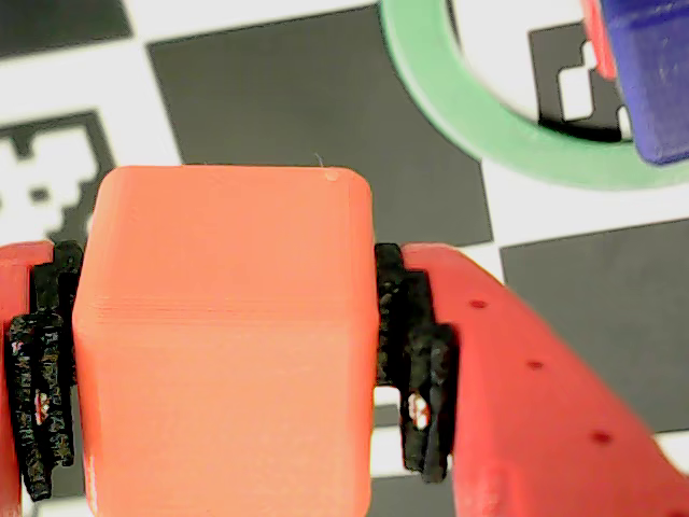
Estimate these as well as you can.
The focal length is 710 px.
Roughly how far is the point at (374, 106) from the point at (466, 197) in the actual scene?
5.0cm
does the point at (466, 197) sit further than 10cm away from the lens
yes
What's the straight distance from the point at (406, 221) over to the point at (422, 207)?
0.8cm
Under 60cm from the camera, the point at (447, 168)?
yes
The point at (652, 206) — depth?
26.9cm
